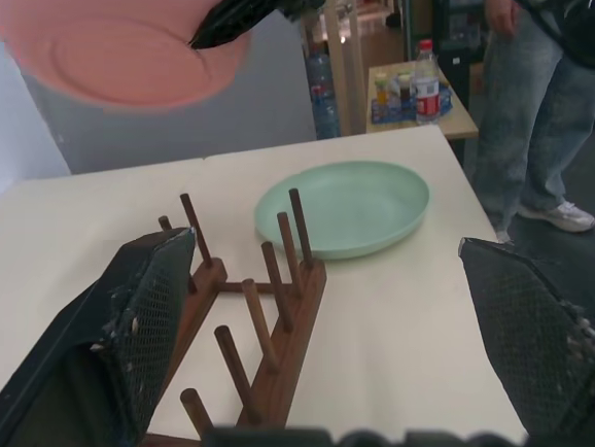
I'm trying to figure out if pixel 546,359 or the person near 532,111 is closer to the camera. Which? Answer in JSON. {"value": "pixel 546,359"}
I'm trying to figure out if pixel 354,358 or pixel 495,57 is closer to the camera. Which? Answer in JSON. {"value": "pixel 354,358"}
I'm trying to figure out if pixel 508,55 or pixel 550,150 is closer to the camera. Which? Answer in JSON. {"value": "pixel 508,55"}
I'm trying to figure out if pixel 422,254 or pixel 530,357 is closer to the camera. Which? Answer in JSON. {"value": "pixel 530,357"}
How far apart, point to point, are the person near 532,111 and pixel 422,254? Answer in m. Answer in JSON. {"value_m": 0.826}
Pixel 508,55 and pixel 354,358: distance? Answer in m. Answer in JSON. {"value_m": 0.908}
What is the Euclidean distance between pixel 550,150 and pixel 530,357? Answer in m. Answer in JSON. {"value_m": 1.311}
